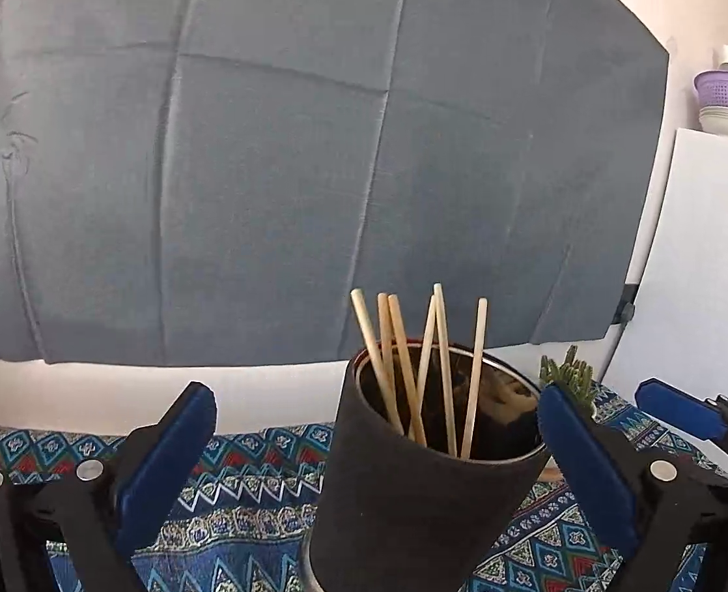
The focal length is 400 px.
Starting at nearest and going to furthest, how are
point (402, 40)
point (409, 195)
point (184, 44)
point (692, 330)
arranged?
point (184, 44) < point (402, 40) < point (409, 195) < point (692, 330)

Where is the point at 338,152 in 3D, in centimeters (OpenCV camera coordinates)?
(-2.5, -13.9, 37.2)

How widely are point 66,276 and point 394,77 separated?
381 mm

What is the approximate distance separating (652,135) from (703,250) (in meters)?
0.252

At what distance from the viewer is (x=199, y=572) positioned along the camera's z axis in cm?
20.1

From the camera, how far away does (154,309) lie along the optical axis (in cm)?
36.2

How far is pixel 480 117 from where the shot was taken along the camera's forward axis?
0.418m

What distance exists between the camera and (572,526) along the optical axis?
0.284 metres

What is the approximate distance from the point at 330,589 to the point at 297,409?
28.6 centimetres

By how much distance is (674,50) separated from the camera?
52.4 cm

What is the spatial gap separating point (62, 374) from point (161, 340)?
130 millimetres

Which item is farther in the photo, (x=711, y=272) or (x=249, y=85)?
(x=711, y=272)

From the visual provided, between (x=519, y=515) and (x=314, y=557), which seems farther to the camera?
(x=519, y=515)

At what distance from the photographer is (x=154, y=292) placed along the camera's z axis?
355 millimetres

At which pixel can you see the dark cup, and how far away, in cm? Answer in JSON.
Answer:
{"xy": [416, 507], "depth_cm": 14.6}

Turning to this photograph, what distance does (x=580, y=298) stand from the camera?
642 millimetres

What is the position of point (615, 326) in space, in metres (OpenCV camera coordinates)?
(0.546, 0.074, 0.750)

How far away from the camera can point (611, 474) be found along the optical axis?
2.70 inches
